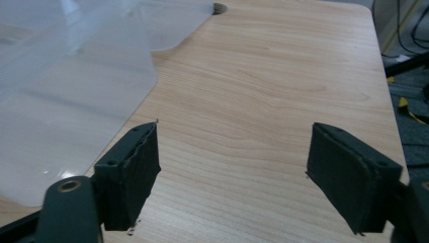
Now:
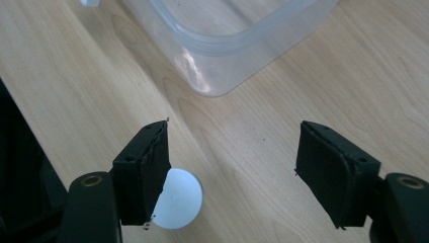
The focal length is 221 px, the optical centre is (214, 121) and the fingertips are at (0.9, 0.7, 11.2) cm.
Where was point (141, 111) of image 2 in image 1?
out of view
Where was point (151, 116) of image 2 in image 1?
out of view
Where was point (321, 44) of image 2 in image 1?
[166, 91]
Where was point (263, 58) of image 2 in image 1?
[111, 129]
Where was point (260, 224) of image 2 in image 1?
out of view
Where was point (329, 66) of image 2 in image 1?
[182, 103]
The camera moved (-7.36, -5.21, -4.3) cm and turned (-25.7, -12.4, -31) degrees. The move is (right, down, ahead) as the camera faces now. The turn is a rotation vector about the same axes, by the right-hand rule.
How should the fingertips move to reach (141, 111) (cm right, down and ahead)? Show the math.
Match in image 1: out of view, so can't triangulate
Depth by eye ≈ 21.9 cm
Right of the camera = (x - centre x) * depth / focal length = (141 - 214) * 21.9 / 221 = -7.2 cm
Down from the camera = (y - centre y) * depth / focal length = (111 - 121) * 21.9 / 221 = -1.0 cm
Offset = (right, down, depth) - fingertips = (-7.2, -1.0, 21.9) - (0.9, 0.7, 11.2) = (-8.1, -1.7, 10.7) cm
Between the fingers? no
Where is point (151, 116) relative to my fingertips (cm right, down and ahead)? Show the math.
Match in image 1: out of view, so can't triangulate
Depth by eye ≈ 21.8 cm
Right of the camera = (x - centre x) * depth / focal length = (151 - 214) * 21.8 / 221 = -6.2 cm
Down from the camera = (y - centre y) * depth / focal length = (116 - 121) * 21.8 / 221 = -0.5 cm
Offset = (right, down, depth) - fingertips = (-6.2, -0.5, 21.8) - (0.9, 0.7, 11.2) = (-7.1, -1.2, 10.6) cm
Between the fingers? no
